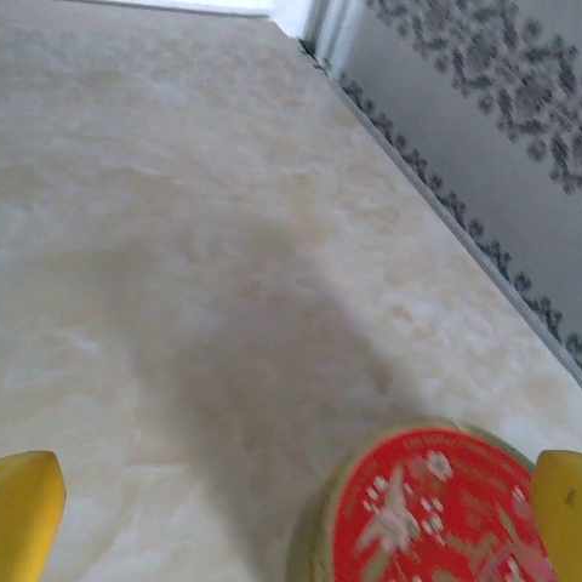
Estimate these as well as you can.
How far would my fingertips travel in a straight line to get to the red lid seen at 434,508?
approximately 8.0 cm
